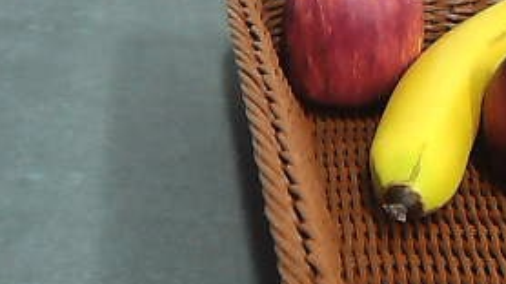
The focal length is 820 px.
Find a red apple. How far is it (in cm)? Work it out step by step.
Position in the image: (352, 6)
Edges: (284, 30), (423, 30)
Size in the image = 423 - 284 = 139 px
True size ~ 6.6 cm
Distance = focal length * true size / size in the image = 820 * 6.6 / 139 = 38.9 cm
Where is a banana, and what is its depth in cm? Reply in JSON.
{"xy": [425, 139], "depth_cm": 33.0}
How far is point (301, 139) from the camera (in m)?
0.342
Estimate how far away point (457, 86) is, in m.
0.364
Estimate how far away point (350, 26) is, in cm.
37.9
